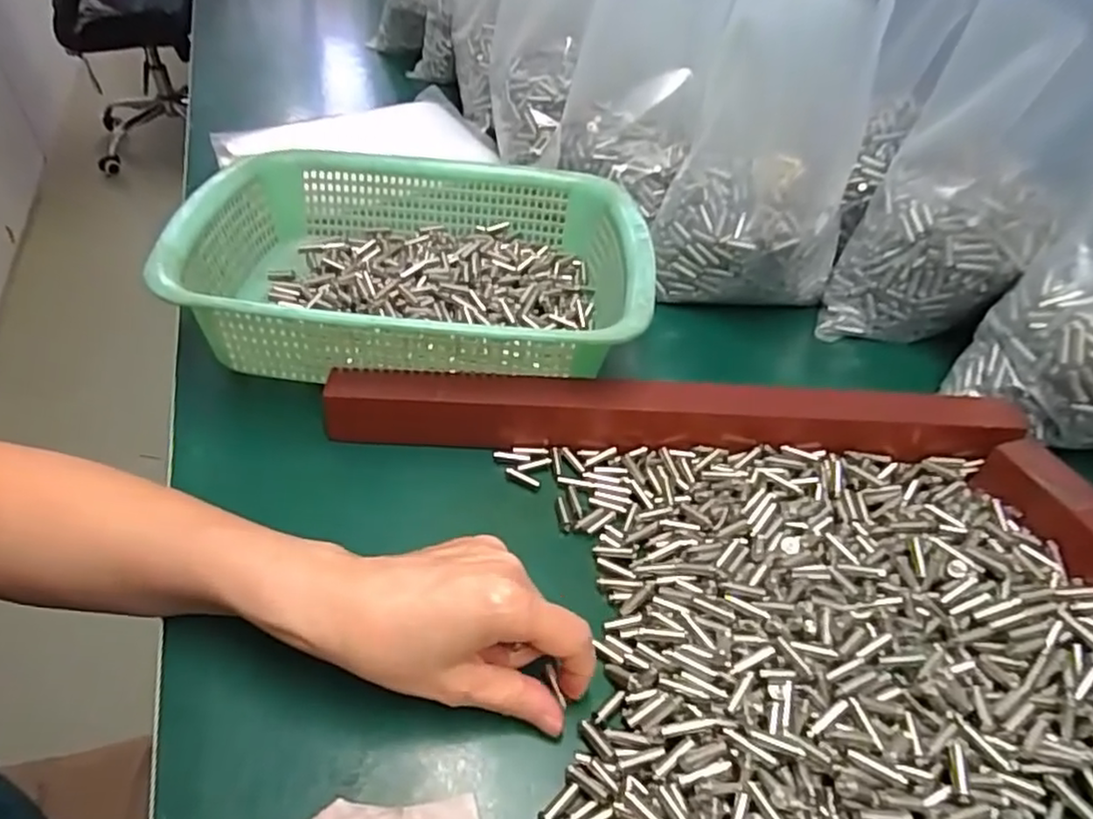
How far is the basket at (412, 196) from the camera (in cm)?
47.0
